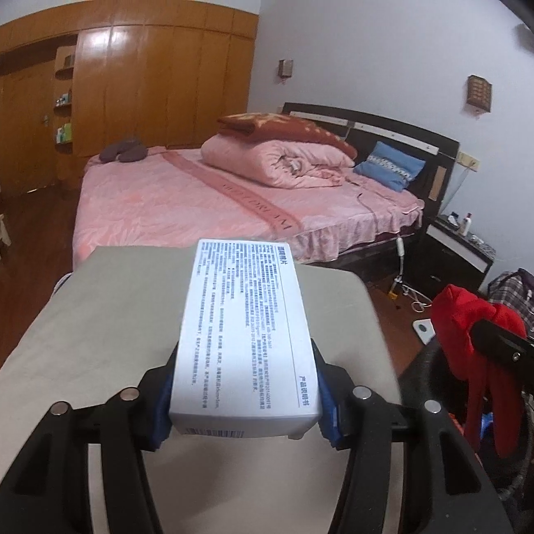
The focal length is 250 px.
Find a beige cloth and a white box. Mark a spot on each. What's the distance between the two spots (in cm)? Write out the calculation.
Beige cloth: at (111, 325), depth: about 32.1 cm
White box: at (245, 379), depth: about 8.6 cm
Difference across the image: about 19.4 cm
Depth difference = 32.1 - 8.6 = 23.5 cm
Distance = sqrt(difference across the image^2 + depth difference^2) = sqrt(19.4^2 + 23.5^2) = 30.5 cm
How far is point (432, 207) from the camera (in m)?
1.345
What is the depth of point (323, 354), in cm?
32.4
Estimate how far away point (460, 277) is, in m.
1.063
